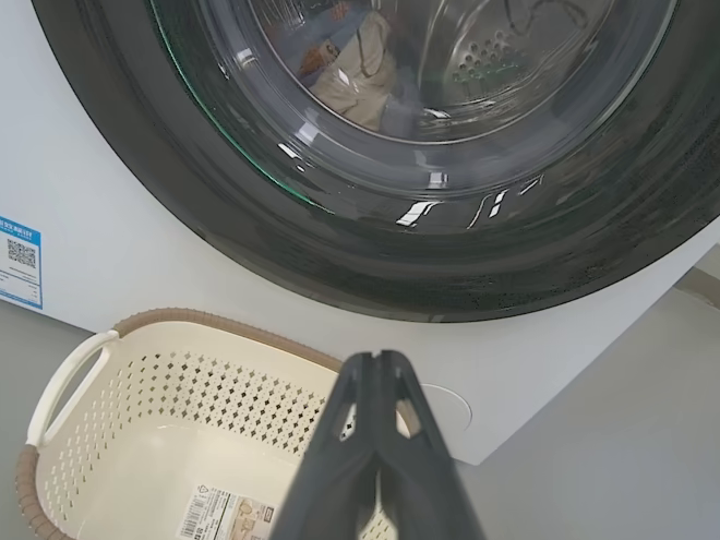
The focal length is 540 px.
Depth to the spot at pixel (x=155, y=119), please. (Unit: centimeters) about 35.2 centimeters
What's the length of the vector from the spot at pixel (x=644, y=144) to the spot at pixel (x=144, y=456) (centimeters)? about 49.8 centimeters
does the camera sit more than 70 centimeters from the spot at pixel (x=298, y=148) no
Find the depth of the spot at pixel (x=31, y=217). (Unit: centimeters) about 47.1 centimeters
